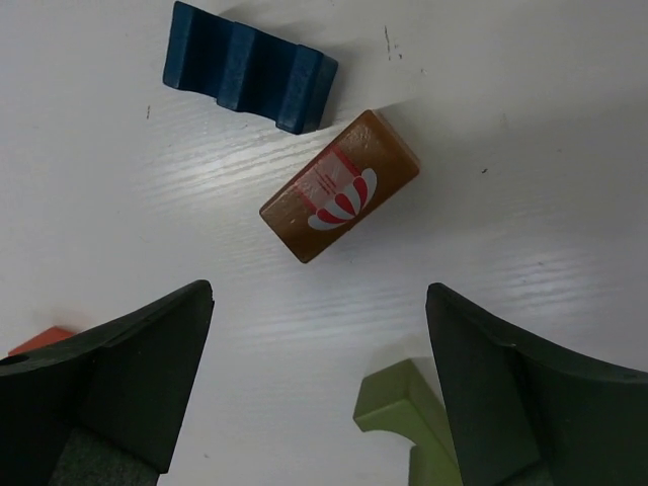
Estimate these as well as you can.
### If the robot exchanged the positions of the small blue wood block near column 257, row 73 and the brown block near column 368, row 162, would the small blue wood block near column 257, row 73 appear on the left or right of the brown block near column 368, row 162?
right

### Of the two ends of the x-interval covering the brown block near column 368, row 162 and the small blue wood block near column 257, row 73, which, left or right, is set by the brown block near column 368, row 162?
right

